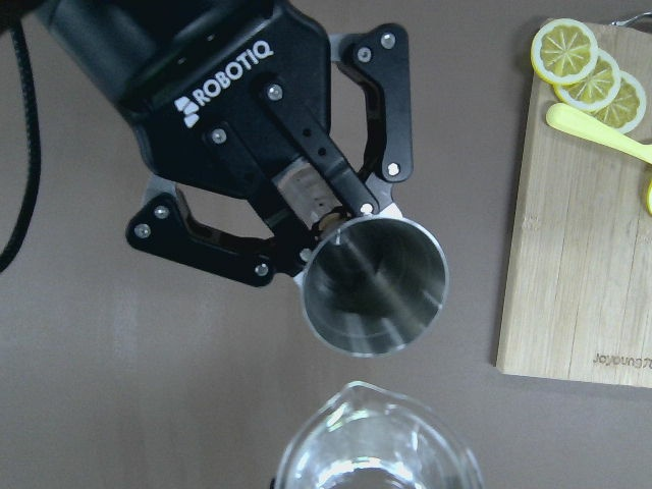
Not the pixel distance, the real one: how far is pixel column 440, row 15 from pixel column 271, row 110? Roughly is fine. Say it as you would aloud.
Answer:
Thirty-three centimetres
What's the distance from my viewpoint to pixel column 39, row 39? Roughly is fine. Say it as you would aloud.
Answer:
Forty-three centimetres
depth check: pixel column 470, row 368 vs pixel column 300, row 22, which is farther
Answer:
Pixel column 470, row 368
